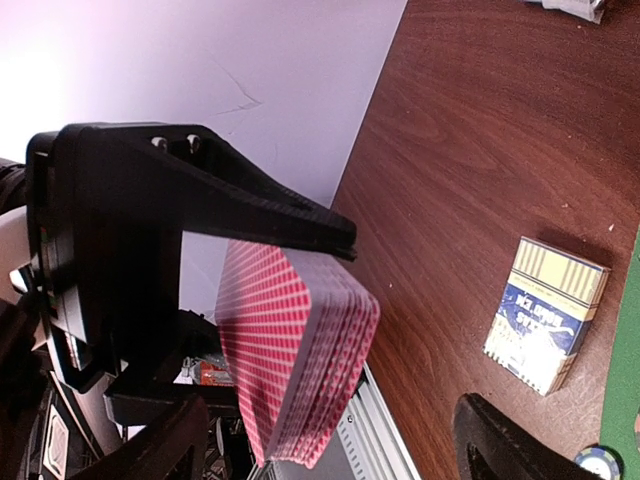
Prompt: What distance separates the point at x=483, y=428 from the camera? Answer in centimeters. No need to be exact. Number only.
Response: 8

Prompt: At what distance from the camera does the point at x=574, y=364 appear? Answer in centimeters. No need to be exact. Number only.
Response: 17

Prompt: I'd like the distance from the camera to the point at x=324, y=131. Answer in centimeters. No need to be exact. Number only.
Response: 51

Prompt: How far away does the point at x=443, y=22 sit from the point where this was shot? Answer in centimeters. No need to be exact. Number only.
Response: 31

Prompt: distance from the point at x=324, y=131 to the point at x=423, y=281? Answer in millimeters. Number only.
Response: 294

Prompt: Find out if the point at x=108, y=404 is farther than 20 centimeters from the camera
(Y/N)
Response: N.

